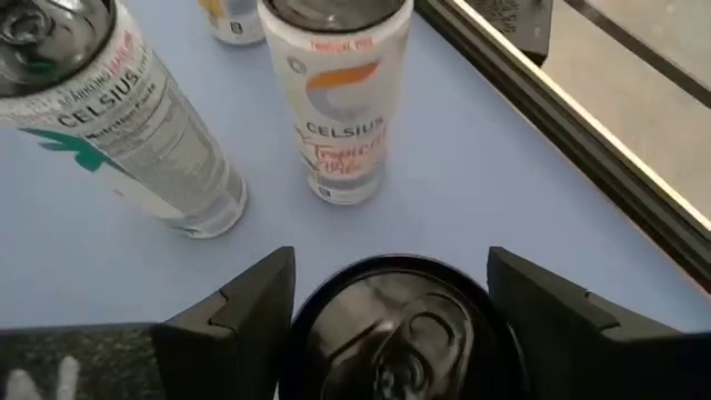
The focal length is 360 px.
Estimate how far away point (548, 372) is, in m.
0.074
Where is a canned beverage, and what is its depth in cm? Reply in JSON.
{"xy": [92, 98], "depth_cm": 11.3}
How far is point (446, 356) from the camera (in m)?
0.078
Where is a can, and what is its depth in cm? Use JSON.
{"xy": [233, 17], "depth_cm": 27.5}
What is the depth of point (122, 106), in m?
0.123
